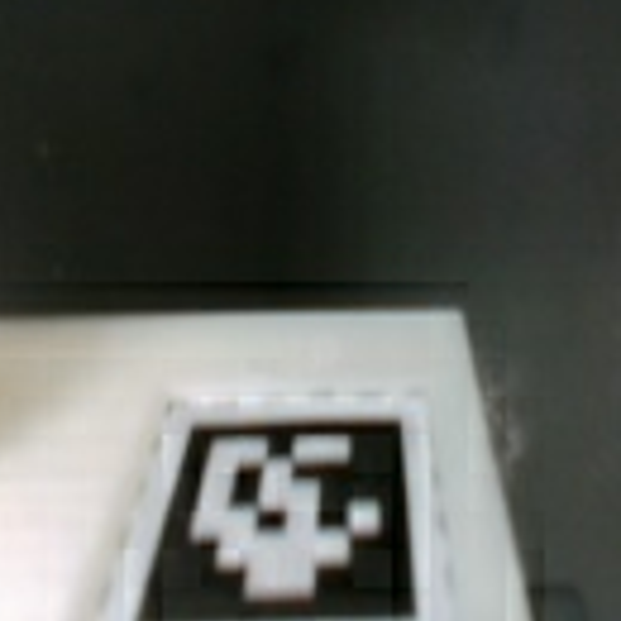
Range to pixel column 40, row 207, in mm?
132 mm

From the viewpoint of this shot, is pixel column 570, row 365 under 70 mm away?
No

Give me the depth of pixel column 289, row 246. Measure in mm.
131 mm

What's the as-the-crow-flies distance from pixel column 289, row 236 to pixel column 484, row 64, in mm?
37 mm

How far is pixel column 489, row 11 from where the picture was taken, in mm?
119 mm

Estimate the true distance between pixel column 570, row 365 and pixel column 417, row 217. Measure in mm.
32 mm

What is the distance between pixel column 40, row 207 and pixel column 489, row 11, measured point to point, in mm?
78 mm

